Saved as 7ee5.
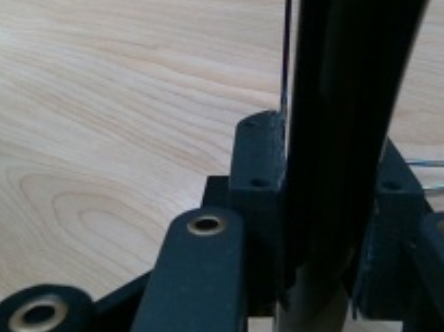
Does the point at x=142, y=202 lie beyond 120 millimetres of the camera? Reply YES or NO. YES
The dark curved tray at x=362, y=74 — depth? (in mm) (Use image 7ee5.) Approximately 60 millimetres.
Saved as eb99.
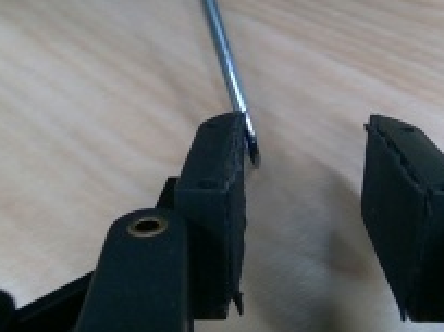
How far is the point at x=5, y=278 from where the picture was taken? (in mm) Roughly 107 millimetres from the viewpoint.
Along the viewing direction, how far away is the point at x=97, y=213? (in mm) Maybe 113 millimetres.
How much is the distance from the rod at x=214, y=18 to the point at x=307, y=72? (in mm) About 30 millimetres.
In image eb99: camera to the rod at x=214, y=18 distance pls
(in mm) Roughly 130 millimetres.
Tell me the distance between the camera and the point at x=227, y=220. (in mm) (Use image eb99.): The camera is 72 millimetres from the point at x=227, y=220.
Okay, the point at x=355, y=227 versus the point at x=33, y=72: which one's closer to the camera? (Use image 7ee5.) The point at x=355, y=227 is nearer.
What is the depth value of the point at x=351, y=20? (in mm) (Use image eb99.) Roughly 134 millimetres.
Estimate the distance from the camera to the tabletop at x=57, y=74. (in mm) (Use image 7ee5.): Close to 337 millimetres.
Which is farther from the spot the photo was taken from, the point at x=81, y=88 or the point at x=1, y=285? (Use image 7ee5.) The point at x=81, y=88 is the farther one.
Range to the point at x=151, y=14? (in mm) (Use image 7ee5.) Depth: 380 millimetres.
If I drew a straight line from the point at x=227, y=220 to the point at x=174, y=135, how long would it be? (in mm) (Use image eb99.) 52 millimetres or so.
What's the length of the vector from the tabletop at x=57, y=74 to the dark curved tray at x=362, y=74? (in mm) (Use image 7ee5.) They're about 311 millimetres apart.
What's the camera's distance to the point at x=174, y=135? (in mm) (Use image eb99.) Depth: 121 millimetres.
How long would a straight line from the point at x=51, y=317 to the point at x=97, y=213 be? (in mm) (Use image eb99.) About 49 millimetres apart.
